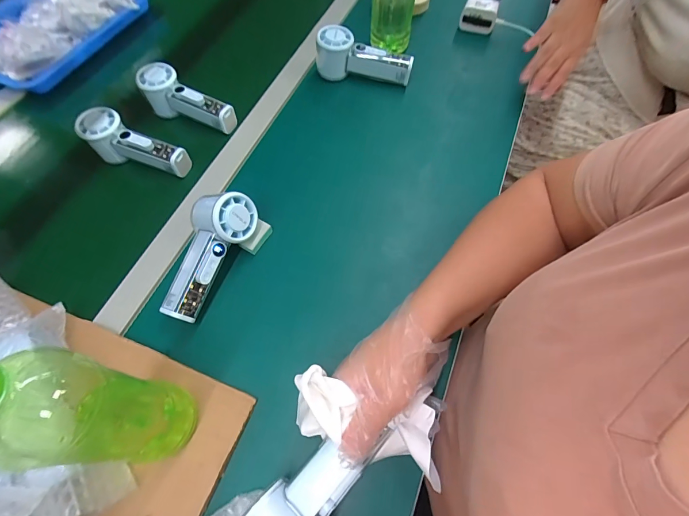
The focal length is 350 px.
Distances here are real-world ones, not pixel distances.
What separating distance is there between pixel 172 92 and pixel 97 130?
0.382 ft

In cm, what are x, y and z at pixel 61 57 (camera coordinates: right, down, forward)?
(-48.8, -34.6, 59.8)

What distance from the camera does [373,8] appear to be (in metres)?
0.615

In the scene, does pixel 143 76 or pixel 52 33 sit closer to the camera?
pixel 143 76

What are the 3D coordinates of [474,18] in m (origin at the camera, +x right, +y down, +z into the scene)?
(0.239, -0.441, 0.639)

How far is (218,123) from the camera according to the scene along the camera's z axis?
0.523 meters

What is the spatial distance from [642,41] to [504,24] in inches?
9.21

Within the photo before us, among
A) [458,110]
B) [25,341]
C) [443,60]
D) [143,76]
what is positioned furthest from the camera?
[458,110]

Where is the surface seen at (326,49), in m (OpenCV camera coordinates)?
(-0.027, -0.318, 0.528)

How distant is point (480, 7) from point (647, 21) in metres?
0.268

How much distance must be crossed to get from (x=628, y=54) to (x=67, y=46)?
1018 millimetres

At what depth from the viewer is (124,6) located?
2.097 ft

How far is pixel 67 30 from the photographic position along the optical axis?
1.999 feet

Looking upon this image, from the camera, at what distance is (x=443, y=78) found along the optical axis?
0.763 meters

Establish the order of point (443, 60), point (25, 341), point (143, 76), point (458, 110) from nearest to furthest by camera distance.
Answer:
1. point (25, 341)
2. point (143, 76)
3. point (443, 60)
4. point (458, 110)

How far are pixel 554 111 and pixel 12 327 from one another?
3.289ft

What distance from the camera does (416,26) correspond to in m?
0.723

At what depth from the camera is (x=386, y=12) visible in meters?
0.626

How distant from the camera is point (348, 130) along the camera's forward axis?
783 mm

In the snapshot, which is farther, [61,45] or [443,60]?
[443,60]

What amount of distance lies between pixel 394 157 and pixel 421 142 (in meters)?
0.074

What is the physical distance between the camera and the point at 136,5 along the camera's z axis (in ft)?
2.123

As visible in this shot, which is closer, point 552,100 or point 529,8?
point 552,100
